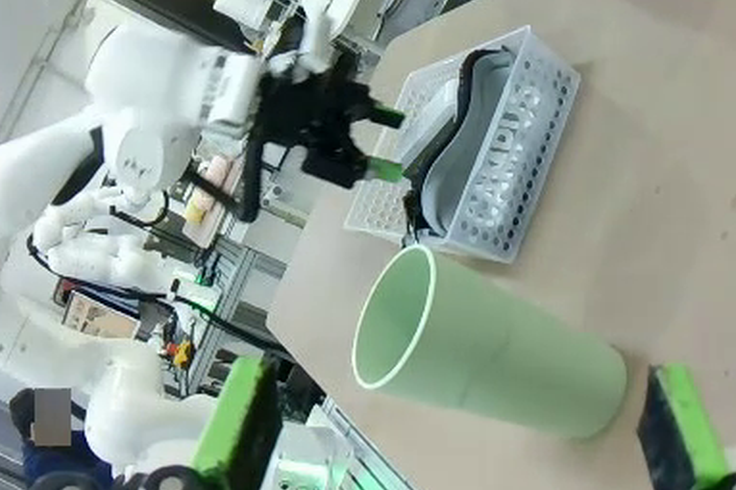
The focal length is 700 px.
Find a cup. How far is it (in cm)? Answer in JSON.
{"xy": [444, 339], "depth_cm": 35.5}
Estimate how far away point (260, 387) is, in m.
0.12
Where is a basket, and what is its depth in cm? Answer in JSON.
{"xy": [508, 175], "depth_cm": 60.4}
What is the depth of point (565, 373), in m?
0.39
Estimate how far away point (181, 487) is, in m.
0.09
